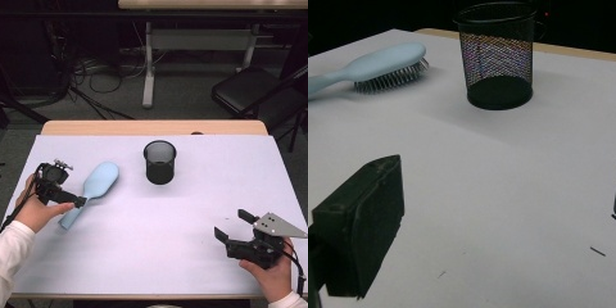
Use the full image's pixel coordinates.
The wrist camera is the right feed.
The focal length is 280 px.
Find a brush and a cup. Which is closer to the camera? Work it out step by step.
Brush: at (361, 68), depth ≈ 37.1 cm
Cup: at (498, 54), depth ≈ 28.6 cm
Depths: 28.6 < 37.1
Closer to the camera: cup
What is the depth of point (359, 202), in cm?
6.4
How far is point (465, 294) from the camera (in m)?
0.164
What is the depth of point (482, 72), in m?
0.302
